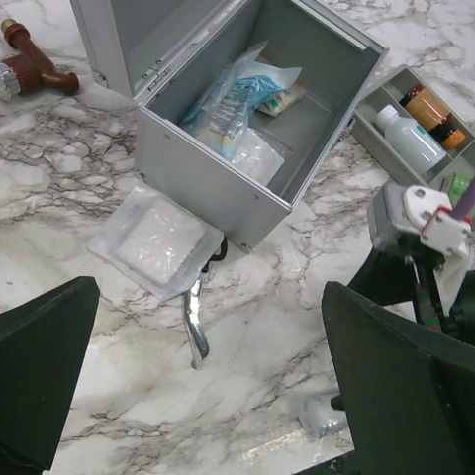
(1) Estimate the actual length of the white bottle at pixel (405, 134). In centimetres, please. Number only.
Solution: 9.9
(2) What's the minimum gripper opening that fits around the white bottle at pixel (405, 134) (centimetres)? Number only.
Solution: 4.1
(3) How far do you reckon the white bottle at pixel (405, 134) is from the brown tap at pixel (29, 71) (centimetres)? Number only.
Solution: 45.4
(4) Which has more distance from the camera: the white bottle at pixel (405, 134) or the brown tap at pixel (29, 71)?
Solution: white bottle
